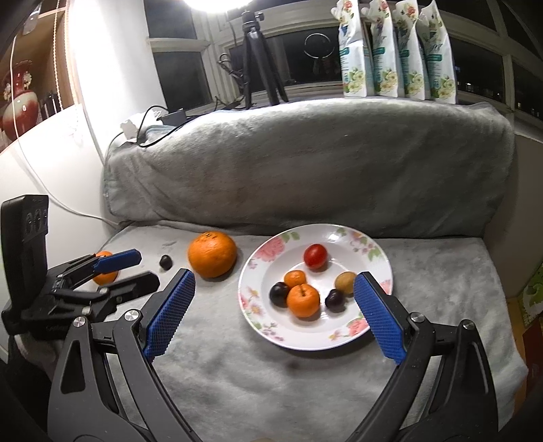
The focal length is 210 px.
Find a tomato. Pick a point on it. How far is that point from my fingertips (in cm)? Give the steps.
Where the fingertips would meet: pixel (274, 272), depth ≈ 12.9 cm
Tomato: pixel (316, 256), depth ≈ 25.4 cm
Forward = object depth - fingertip depth = 25.4 - 12.9 = 12.5 cm
Right of the fingertips ≈ 5.3 cm
Down from the fingertips ≈ 1.5 cm
Total distance = √(forward² + right² + down²) = √(12.5² + 5.3² + 1.5²) = 13.7 cm
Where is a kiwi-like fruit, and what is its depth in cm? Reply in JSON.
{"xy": [345, 282], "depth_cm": 21.4}
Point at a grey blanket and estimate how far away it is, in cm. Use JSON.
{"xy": [305, 374], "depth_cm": 15.9}
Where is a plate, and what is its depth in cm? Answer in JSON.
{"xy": [384, 269], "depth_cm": 21.0}
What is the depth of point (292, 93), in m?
0.890
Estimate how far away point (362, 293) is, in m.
0.101
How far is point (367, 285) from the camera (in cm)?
9.7
